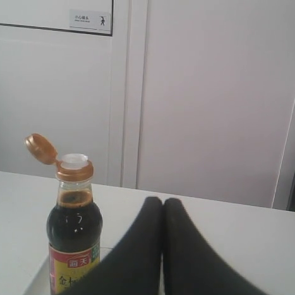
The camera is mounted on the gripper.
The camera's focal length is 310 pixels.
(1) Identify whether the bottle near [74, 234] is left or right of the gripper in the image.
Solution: Pretty sure it's left.
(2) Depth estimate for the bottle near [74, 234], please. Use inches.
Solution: Close to 14.2 inches.
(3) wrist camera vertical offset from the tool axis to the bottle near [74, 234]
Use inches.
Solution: Looks like 6.2 inches down.
